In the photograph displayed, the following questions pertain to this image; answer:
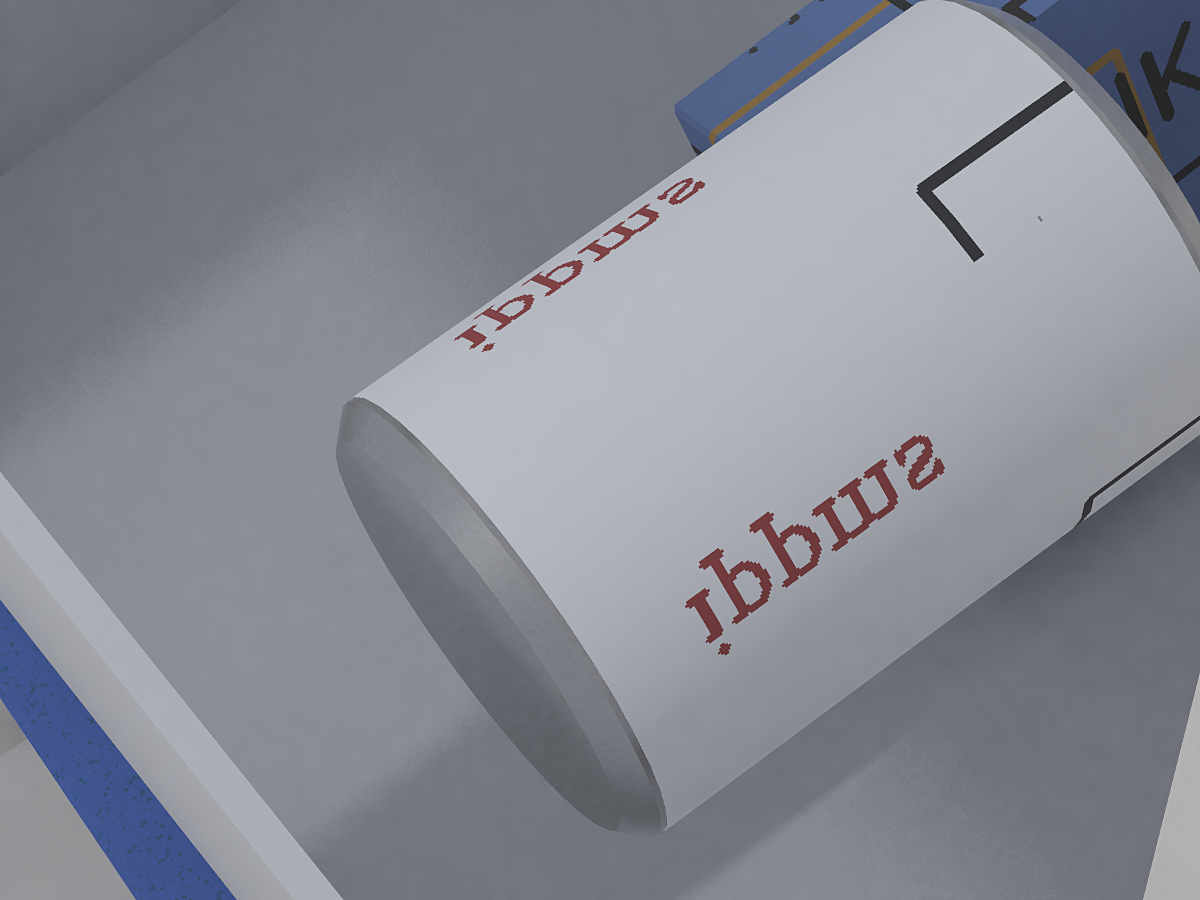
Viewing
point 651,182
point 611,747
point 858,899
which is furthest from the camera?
point 651,182

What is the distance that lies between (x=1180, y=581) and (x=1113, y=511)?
17mm

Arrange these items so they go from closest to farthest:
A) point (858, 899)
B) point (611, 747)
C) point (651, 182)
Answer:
point (611, 747) → point (858, 899) → point (651, 182)

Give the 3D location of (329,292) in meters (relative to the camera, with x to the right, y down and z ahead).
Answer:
(-0.048, -0.028, 0.718)

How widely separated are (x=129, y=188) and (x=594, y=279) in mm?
202

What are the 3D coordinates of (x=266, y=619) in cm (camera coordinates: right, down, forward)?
(-5.7, 2.9, 69.4)

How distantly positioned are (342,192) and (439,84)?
0.03 m

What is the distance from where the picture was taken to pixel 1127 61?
628mm

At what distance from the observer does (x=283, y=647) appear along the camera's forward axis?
692 millimetres

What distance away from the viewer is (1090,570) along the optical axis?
681mm

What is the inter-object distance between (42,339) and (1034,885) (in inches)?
7.96

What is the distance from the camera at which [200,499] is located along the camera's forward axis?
2.312 ft

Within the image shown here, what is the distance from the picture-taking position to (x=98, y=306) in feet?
2.37

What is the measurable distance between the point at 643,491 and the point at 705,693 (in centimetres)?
2.9

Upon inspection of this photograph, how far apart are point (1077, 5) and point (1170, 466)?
0.10m

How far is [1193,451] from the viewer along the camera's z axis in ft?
2.25

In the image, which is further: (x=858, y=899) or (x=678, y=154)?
(x=678, y=154)

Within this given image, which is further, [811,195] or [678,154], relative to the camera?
[678,154]

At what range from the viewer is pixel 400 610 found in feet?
2.27

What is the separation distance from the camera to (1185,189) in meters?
0.65

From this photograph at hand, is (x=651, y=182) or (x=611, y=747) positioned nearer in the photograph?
(x=611, y=747)

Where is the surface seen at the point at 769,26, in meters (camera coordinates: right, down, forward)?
(0.031, -0.076, 0.730)

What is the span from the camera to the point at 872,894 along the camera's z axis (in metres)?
0.66
